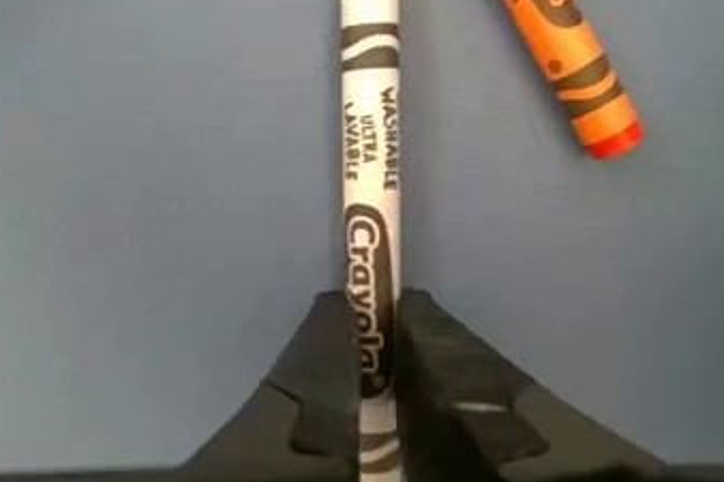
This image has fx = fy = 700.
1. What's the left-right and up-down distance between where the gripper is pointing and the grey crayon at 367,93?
Left 0.1 inches / up 1.5 inches.
